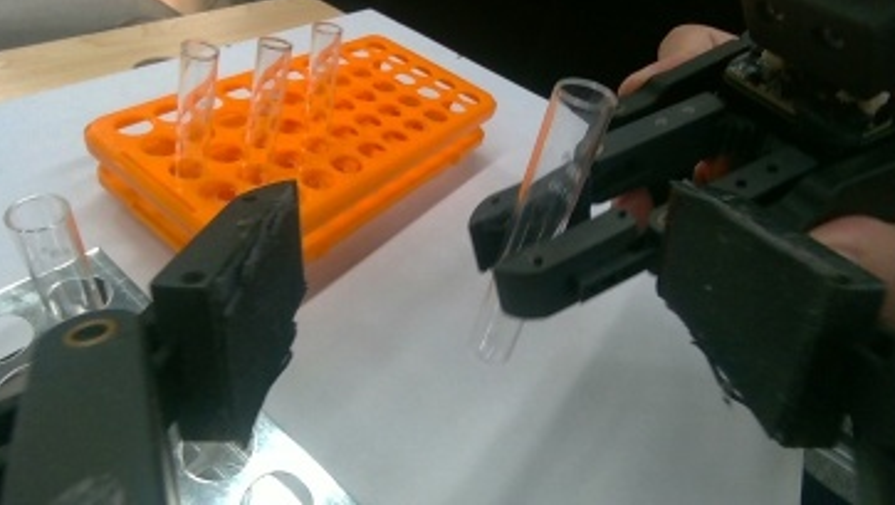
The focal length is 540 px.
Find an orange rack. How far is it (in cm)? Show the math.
Location: (411, 112)
Opposite edges: (129, 209), (492, 102)
Apparent size = sqrt((492 - 129)^2 + (209 - 102)^2) = 378 px
Real size ≈ 24.5 cm
Depth = focal length * real size / apparent size = 540 * 24.5 / 378 = 35.0 cm
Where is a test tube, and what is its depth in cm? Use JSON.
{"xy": [40, 219], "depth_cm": 14.2}
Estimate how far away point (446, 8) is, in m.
1.27
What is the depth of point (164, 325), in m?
0.07
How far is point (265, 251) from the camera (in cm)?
8.6
